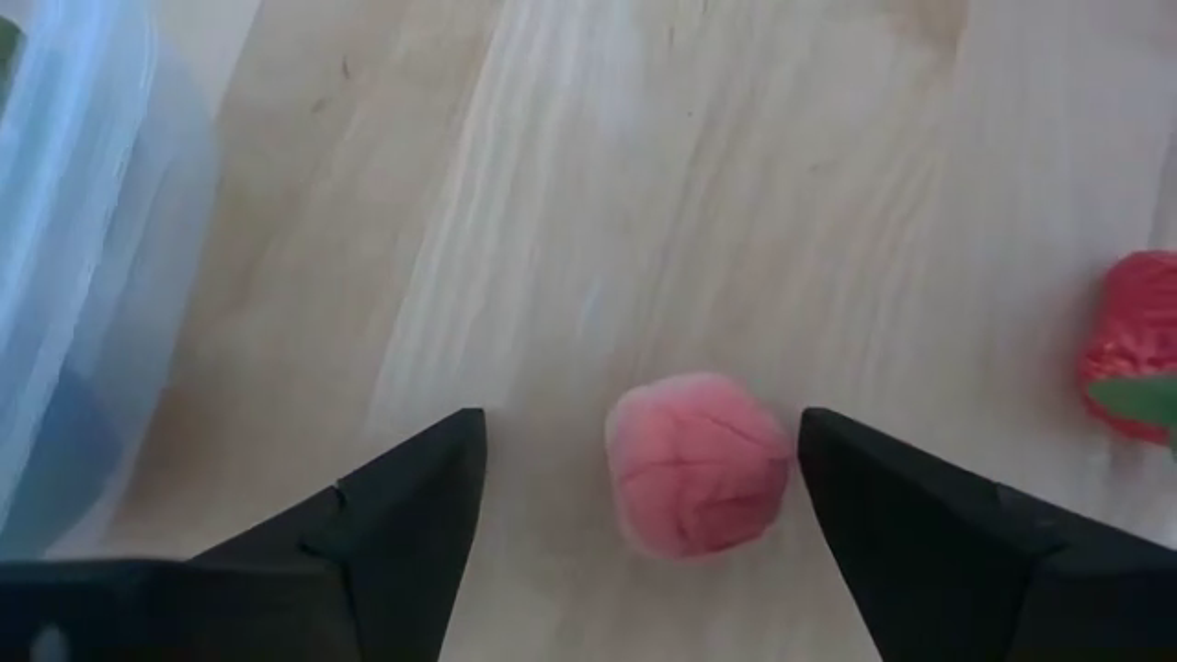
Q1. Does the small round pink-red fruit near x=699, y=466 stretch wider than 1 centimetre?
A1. yes

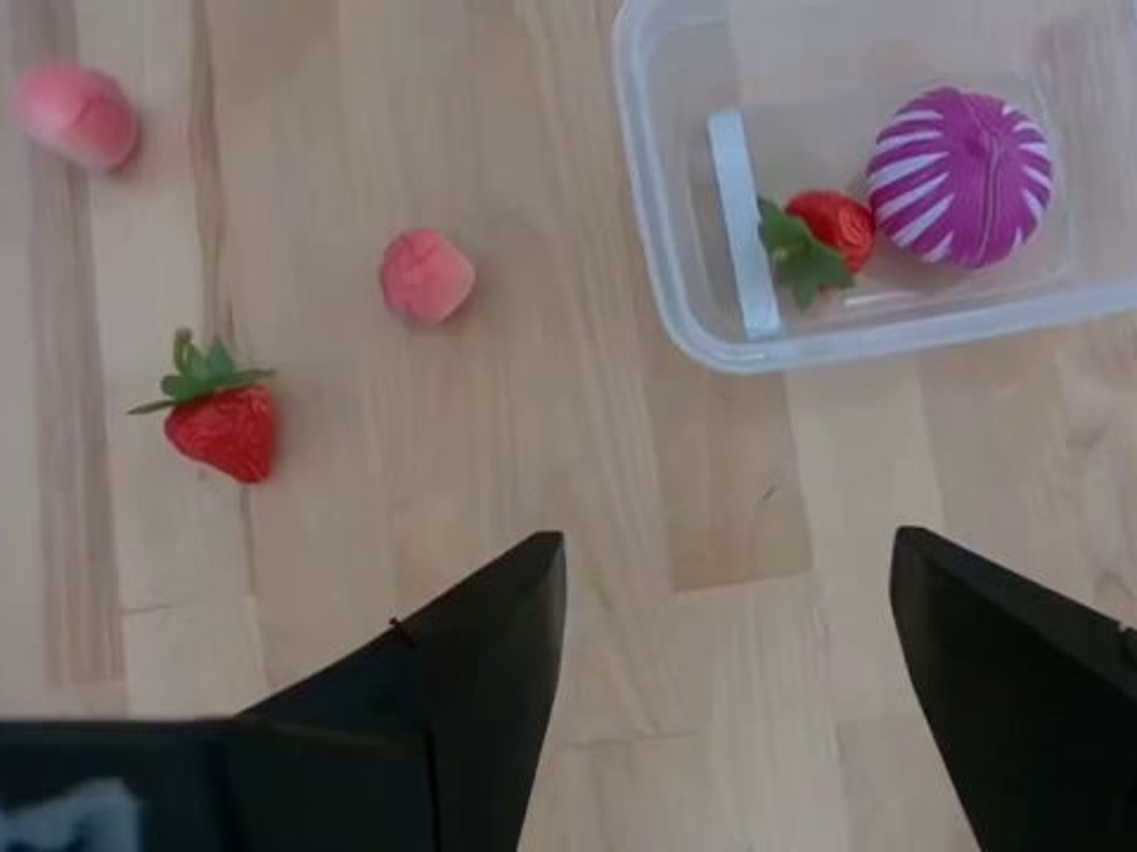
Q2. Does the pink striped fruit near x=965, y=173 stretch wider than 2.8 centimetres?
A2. yes

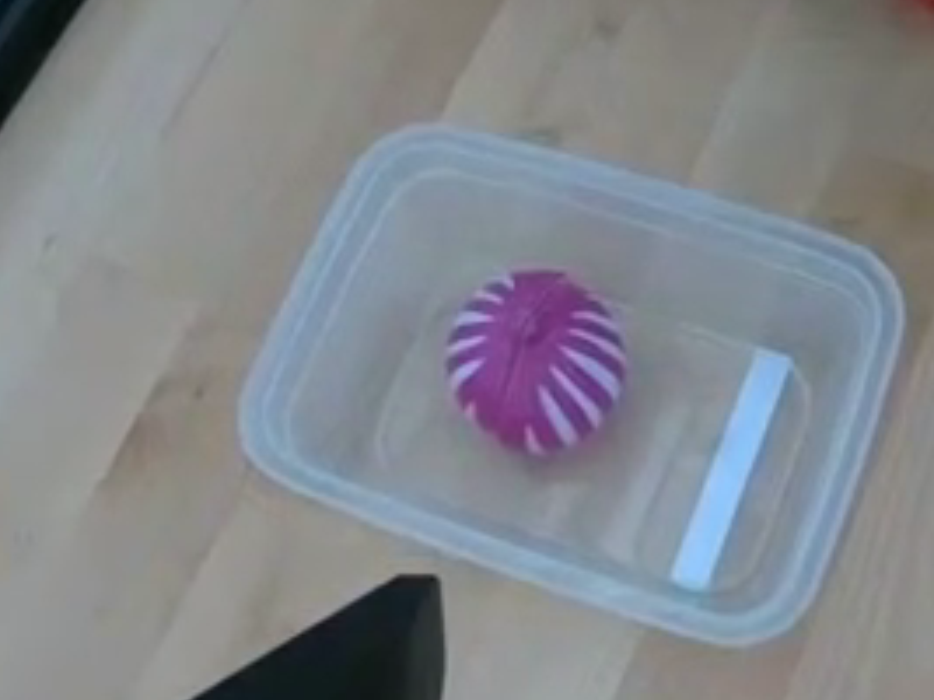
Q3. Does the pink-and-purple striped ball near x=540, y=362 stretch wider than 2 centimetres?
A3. yes

